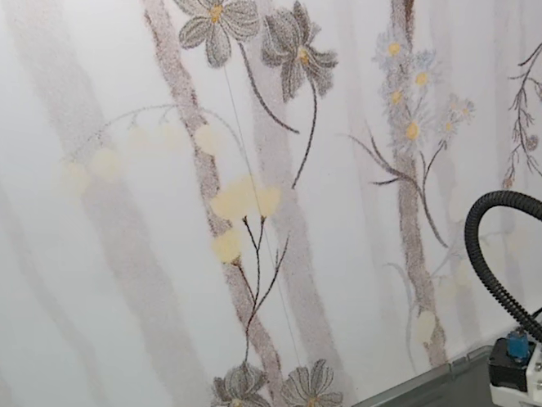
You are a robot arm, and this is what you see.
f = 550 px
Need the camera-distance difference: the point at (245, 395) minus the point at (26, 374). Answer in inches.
4.6 inches.

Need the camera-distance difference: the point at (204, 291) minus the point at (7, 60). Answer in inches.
4.6 inches.

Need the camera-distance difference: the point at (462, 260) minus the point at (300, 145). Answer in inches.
5.0 inches.

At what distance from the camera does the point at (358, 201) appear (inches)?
29.1 inches.

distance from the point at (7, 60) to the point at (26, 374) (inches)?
12.2 inches.

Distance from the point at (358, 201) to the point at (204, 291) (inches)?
9.2 inches.

